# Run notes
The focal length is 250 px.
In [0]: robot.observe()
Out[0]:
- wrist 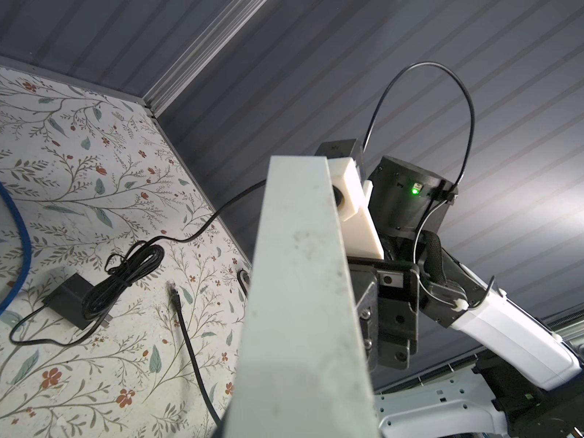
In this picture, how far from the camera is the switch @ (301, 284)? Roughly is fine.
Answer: 0.05 meters.
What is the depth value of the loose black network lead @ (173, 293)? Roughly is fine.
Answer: 0.40 meters.
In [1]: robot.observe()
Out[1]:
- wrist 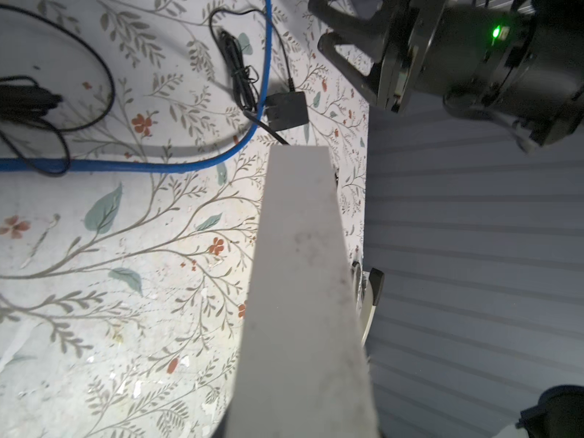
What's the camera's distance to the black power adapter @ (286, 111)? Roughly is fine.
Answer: 0.28 meters.
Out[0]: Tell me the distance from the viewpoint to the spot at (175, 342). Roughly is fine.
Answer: 0.37 meters.
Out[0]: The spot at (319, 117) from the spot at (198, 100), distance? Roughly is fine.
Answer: 0.33 meters.
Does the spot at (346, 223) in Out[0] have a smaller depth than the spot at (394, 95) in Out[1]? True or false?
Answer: True.
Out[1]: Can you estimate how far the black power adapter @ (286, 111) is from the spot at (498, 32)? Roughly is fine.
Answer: 0.18 meters.
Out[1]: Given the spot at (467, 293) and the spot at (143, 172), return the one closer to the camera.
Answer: The spot at (143, 172).
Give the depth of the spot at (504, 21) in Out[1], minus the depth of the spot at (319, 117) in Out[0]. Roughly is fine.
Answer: -0.45 meters.
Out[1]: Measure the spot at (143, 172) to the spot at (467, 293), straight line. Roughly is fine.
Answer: 0.62 meters.
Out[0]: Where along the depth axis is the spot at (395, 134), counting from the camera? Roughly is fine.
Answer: 0.58 meters.
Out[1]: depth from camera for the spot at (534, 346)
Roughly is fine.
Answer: 0.46 meters.
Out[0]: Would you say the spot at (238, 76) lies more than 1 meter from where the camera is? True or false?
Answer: False.
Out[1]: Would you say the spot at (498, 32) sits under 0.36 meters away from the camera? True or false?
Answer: True.
